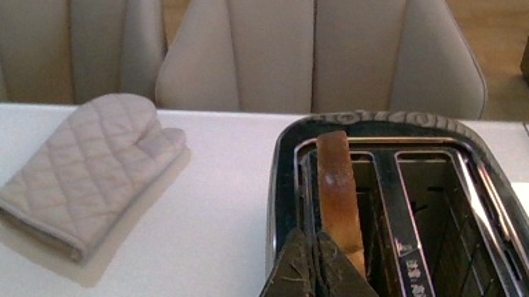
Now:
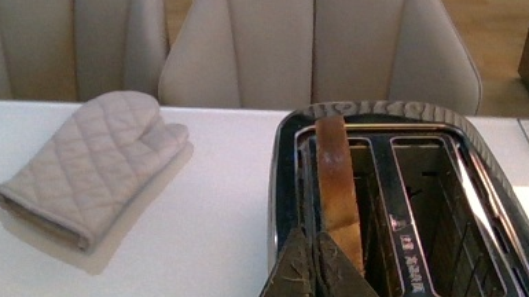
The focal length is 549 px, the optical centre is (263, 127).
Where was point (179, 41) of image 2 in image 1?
[176, 42]
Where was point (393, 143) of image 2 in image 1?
[398, 158]
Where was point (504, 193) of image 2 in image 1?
[516, 213]
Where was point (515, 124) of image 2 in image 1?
[521, 129]
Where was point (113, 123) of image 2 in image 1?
[108, 127]
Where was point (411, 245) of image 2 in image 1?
[418, 272]
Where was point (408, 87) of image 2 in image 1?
[411, 88]
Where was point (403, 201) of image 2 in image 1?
[408, 222]
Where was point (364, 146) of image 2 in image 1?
[368, 161]
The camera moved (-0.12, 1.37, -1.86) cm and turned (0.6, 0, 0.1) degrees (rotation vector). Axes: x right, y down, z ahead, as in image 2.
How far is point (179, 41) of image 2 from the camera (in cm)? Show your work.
Match in image 1: (176, 42)
Lens distortion: small
Without the rotation = (176, 42) rotated by (-0.6, 0, -0.1) degrees = (176, 48)
Disparity in y = 48 − 41 = 7 px, too small to triangulate
Depth ≈ 87.5 cm
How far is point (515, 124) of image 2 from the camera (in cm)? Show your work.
Match in image 1: (521, 129)
Lens distortion: small
Without the rotation = (521, 129) rotated by (-0.6, 0, -0.1) degrees = (521, 134)
Disparity in y = 134 − 124 = 10 px
Pixels from centre = 134 − 127 = 7 px
Depth = (focal length × move down − pixels from centre × move ahead) / disparity = (549 × 1.37 − 7 × (-1.86)) / 10 = (752.13 − (-13.02)) / 10 = 765.15 / 10 = 76.5 cm
